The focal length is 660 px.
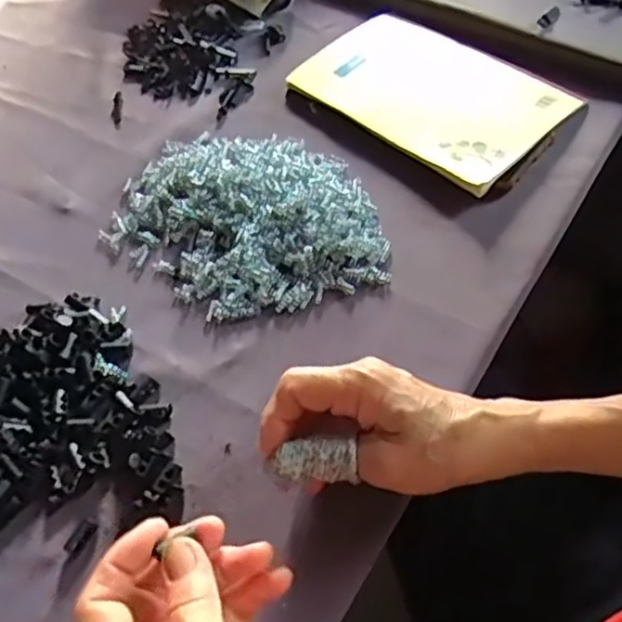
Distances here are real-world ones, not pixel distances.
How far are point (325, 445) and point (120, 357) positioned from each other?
16.9 cm

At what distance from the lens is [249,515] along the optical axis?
37.1cm

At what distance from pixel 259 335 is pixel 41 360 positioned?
0.130 m

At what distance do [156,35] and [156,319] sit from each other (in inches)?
12.52

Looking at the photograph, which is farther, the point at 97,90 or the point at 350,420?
the point at 97,90

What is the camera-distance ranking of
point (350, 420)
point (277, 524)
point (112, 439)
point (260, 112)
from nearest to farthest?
point (350, 420) < point (277, 524) < point (112, 439) < point (260, 112)

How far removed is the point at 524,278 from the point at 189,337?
0.727ft

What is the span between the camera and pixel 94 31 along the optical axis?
65.6 cm

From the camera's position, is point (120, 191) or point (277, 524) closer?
point (277, 524)

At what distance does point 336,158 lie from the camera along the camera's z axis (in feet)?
1.649

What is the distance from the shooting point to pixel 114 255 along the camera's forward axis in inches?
19.17

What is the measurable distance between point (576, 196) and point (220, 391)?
0.923 feet

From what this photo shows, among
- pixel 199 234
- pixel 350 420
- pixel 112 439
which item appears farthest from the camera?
pixel 199 234

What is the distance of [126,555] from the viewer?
297 millimetres

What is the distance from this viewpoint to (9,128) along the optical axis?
584mm

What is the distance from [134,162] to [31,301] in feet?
0.457

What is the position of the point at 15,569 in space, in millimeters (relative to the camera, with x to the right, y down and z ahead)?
(-153, 134, 376)

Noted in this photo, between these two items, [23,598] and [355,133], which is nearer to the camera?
[23,598]

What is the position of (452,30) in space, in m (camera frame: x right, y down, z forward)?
(0.127, -0.252, 0.567)

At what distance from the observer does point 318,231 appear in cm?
45.4

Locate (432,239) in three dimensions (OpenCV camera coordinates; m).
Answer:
(0.085, -0.050, 0.451)

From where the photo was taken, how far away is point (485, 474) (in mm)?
321

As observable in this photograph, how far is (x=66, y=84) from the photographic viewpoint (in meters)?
0.610
